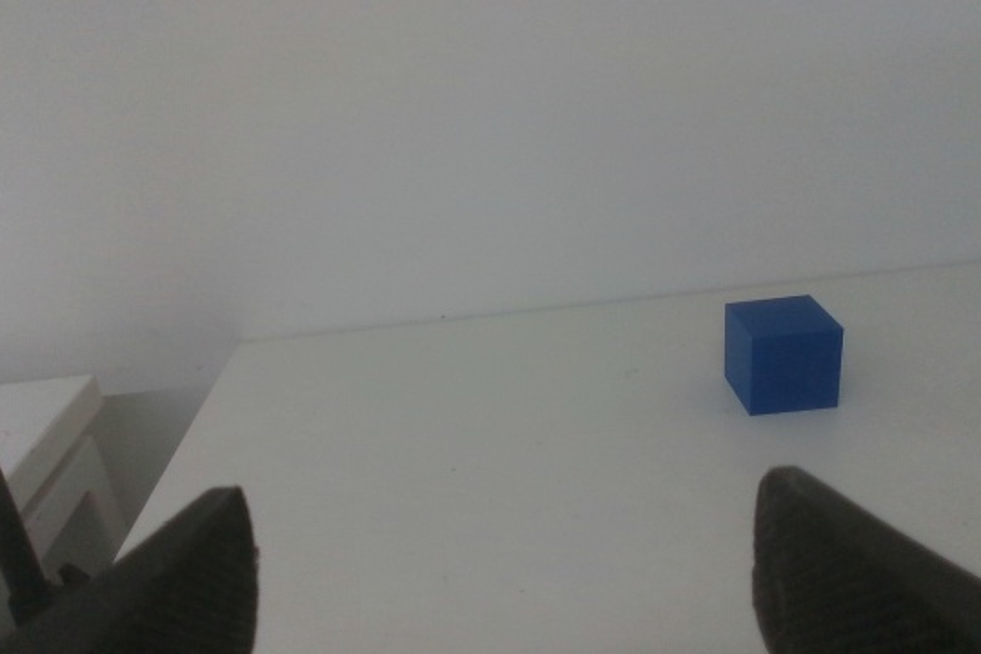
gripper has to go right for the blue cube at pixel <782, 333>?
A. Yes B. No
A.
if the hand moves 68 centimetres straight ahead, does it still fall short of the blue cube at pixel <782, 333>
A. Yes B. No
B.
